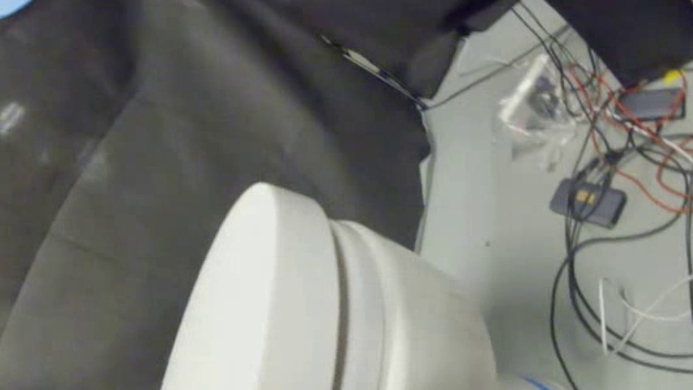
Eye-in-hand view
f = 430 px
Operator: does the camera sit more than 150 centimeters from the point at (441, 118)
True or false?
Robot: false
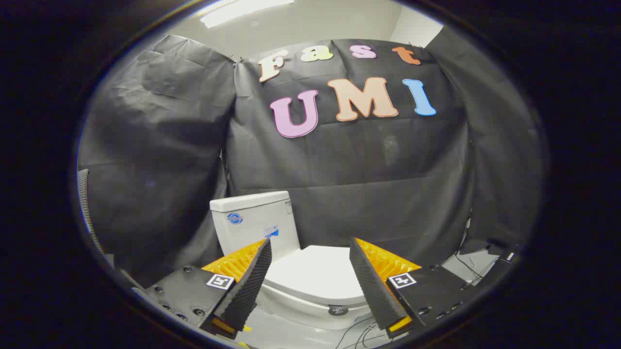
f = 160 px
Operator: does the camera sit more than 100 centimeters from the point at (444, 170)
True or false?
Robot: false
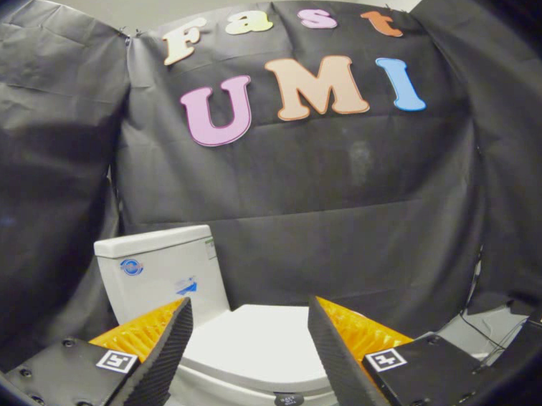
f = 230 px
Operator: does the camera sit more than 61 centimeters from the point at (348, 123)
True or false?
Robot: true
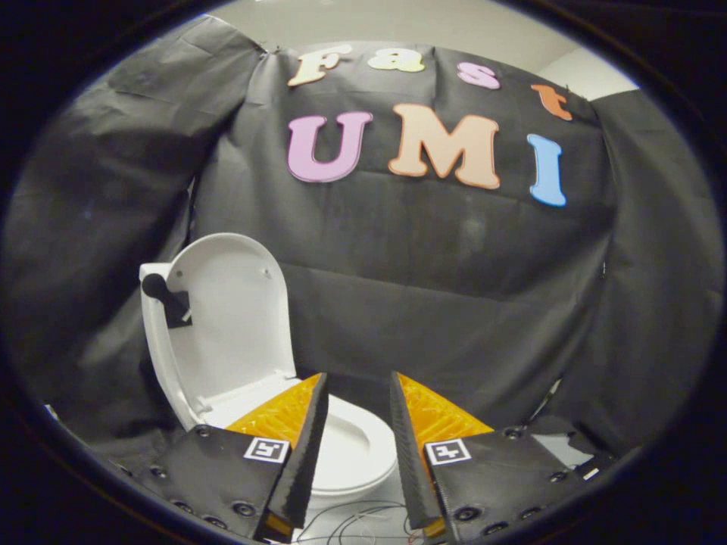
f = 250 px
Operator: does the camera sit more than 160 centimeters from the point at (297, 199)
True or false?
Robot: false
